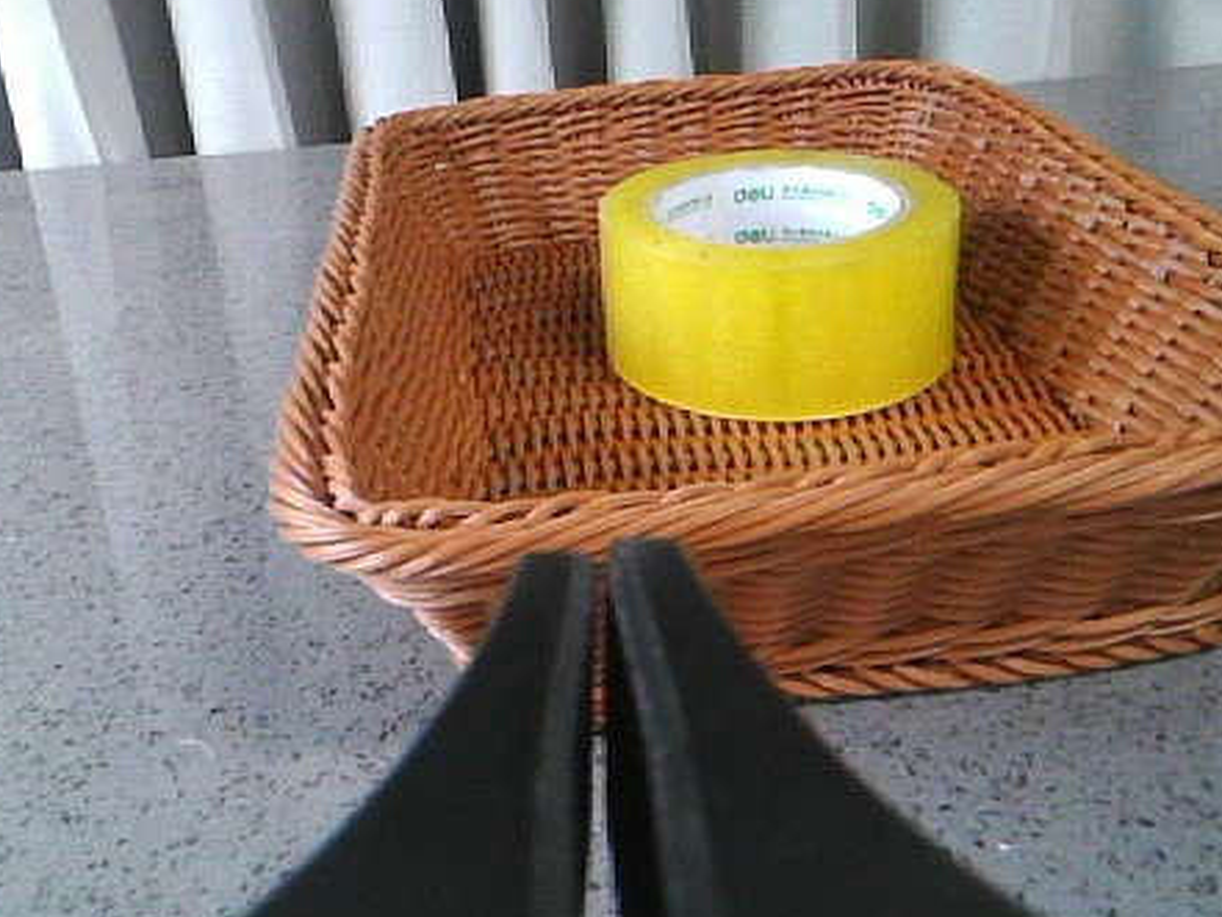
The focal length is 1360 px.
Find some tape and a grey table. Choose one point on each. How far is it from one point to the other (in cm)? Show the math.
Tape: at (777, 281), depth ≈ 37.0 cm
Grey table: at (15, 605), depth ≈ 34.7 cm
Difference across the image ≈ 21.2 cm
Depth difference = 37.0 − 34.7 = 2.3 cm
Total distance = √(difference across the image² + depth difference²) = √(21.2² + 2.3²) = 21.3 cm
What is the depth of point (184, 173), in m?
0.71
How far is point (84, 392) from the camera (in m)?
0.47
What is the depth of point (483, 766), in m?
0.08
